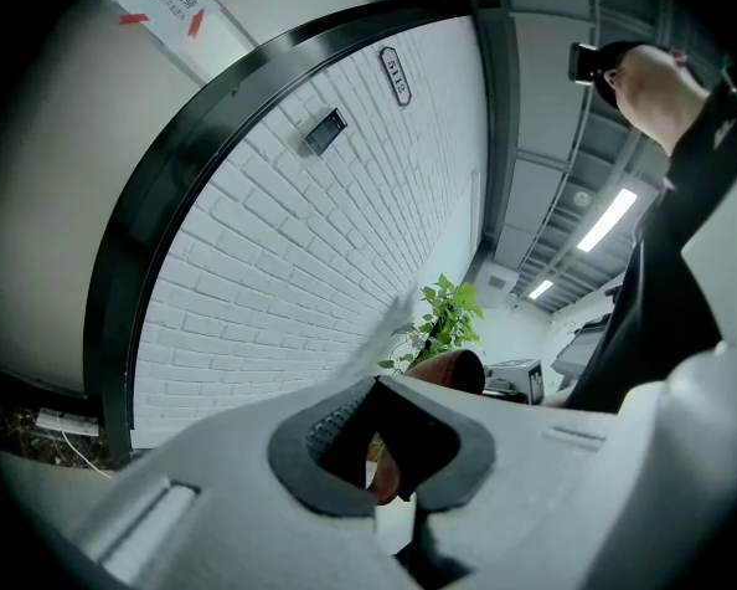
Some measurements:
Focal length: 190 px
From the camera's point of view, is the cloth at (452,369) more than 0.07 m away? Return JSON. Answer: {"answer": true}
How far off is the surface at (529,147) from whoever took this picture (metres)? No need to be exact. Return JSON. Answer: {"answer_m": 1.28}
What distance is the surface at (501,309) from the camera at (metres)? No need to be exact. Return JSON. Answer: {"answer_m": 4.88}
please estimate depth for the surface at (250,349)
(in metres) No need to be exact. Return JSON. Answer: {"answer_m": 0.59}
